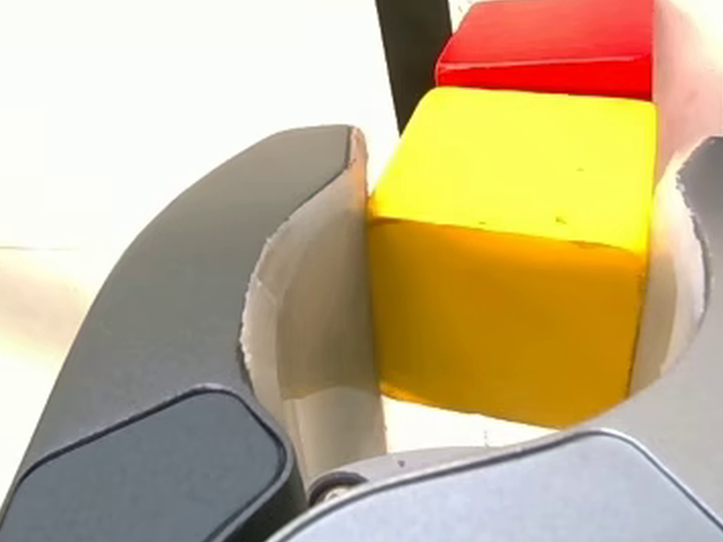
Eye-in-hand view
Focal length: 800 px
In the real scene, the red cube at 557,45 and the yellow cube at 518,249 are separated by 6.1 centimeters, point to point.
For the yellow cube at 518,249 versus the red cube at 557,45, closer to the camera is the yellow cube.
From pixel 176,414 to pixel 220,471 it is 0.8 centimeters.
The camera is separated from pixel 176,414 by 7.4 centimeters.
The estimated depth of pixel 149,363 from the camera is 7.9 centimeters.
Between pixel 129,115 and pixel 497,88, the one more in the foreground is pixel 497,88.
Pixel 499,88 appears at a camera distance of 15.1 centimeters.
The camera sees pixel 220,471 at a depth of 6.9 centimeters.
